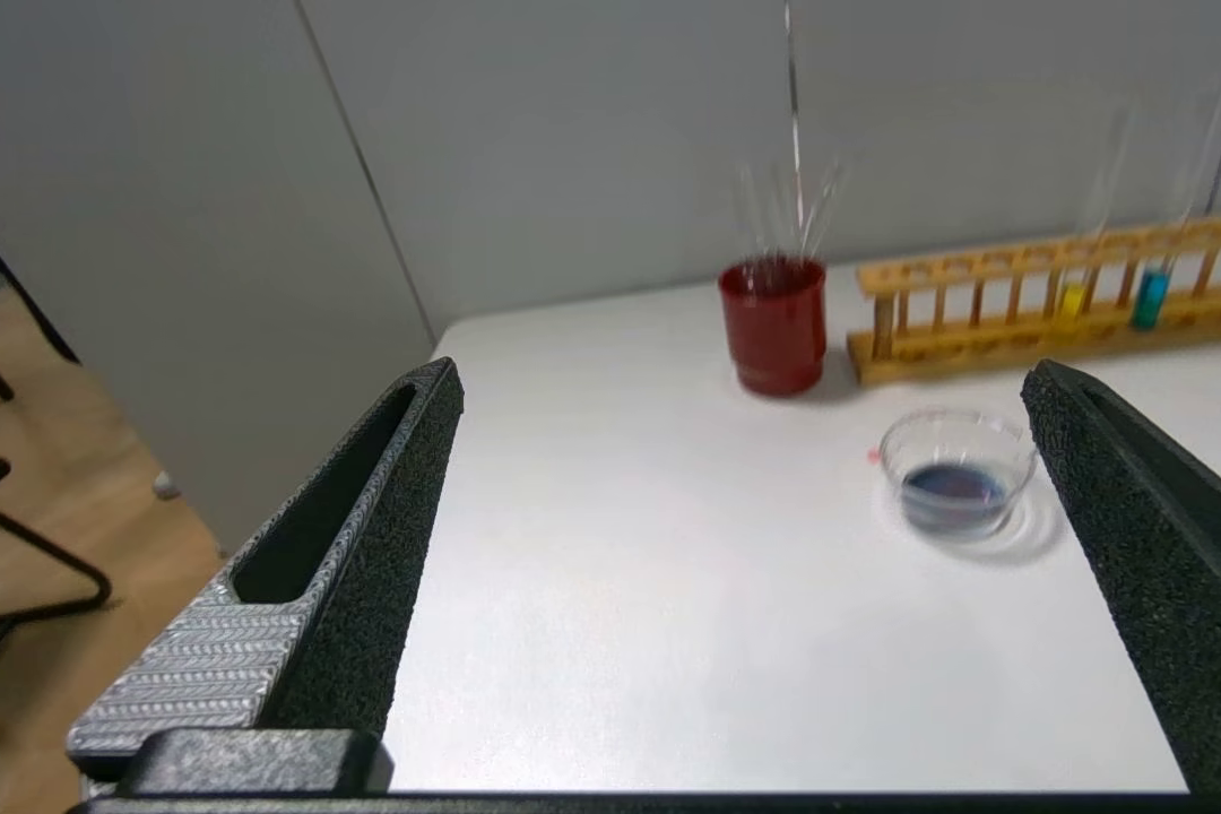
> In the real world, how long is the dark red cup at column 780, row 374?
Approx. 10.9 centimetres
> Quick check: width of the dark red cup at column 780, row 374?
Approx. 7.3 centimetres
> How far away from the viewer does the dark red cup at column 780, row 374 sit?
Approx. 55.7 centimetres
